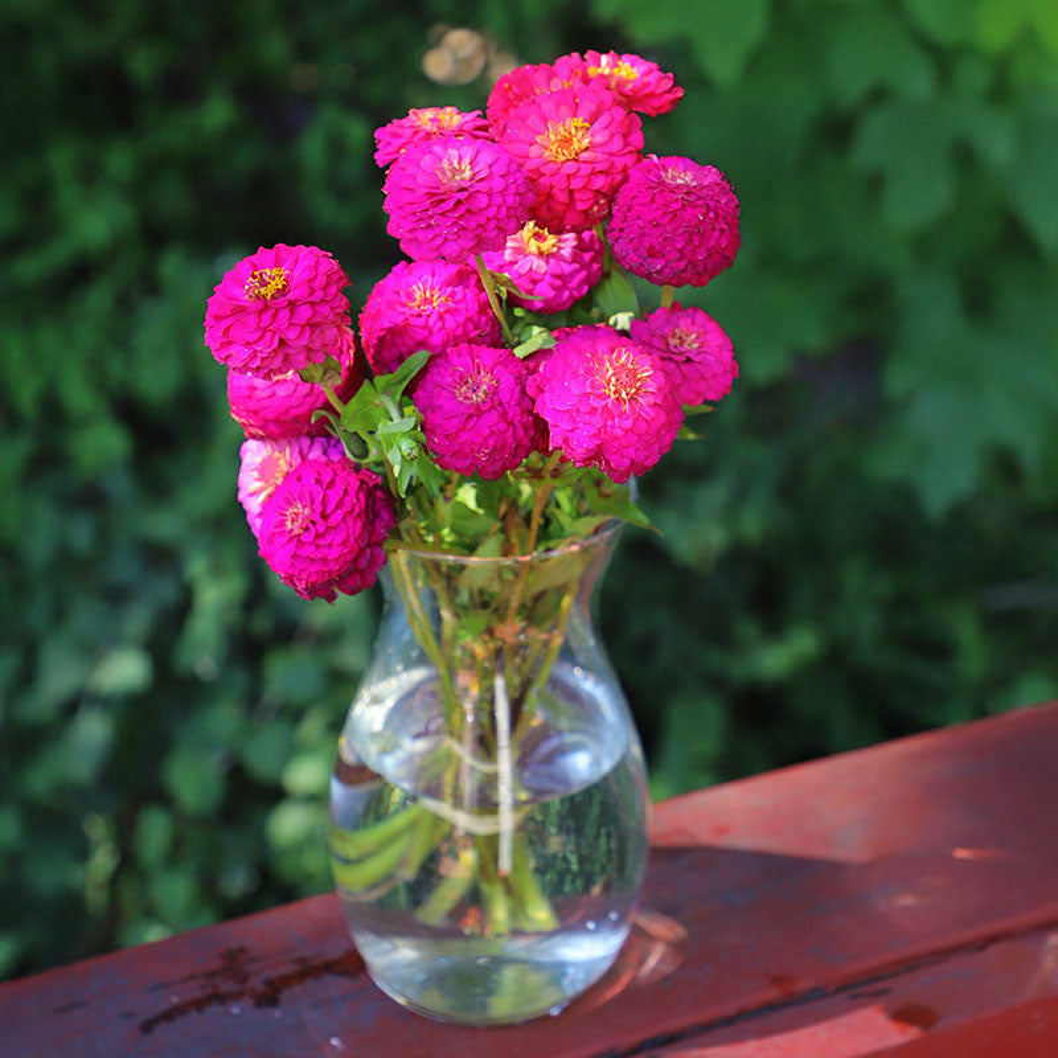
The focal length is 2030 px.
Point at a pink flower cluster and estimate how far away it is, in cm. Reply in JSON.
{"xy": [447, 304], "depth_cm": 81.3}
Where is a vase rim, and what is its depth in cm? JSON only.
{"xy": [519, 558], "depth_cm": 86.1}
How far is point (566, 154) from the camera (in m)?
0.790
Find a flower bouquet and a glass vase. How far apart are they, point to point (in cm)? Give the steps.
Flower bouquet: pixel (483, 508), depth: about 84.8 cm
Glass vase: pixel (488, 788), depth: about 91.6 cm
Offset in the image plane: about 12.6 cm
Depth offset = 91.6 - 84.8 = 6.8 cm
Distance = sqrt(offset in the image plane^2 + depth offset^2) = sqrt(12.6^2 + 6.8^2) = 14.3 cm
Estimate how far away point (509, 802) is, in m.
0.916
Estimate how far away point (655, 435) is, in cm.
76.7
